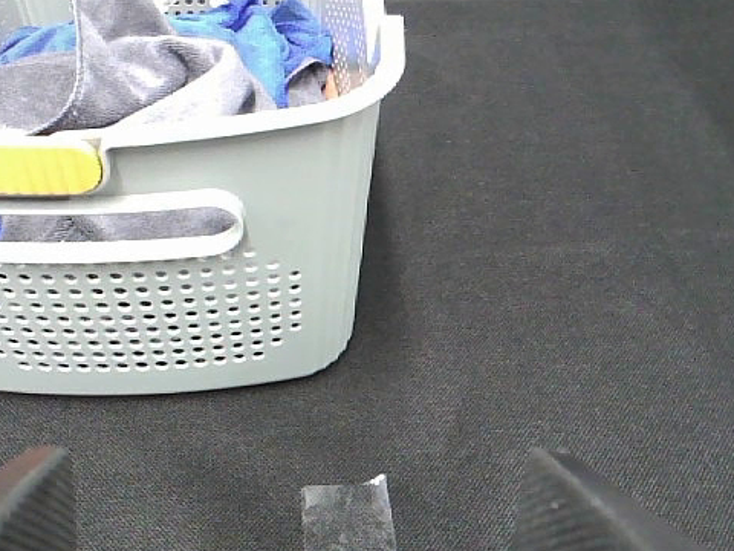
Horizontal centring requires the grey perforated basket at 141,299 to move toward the right.
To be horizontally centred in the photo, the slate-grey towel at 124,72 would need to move right.
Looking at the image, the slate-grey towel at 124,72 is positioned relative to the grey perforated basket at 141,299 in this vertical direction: up.
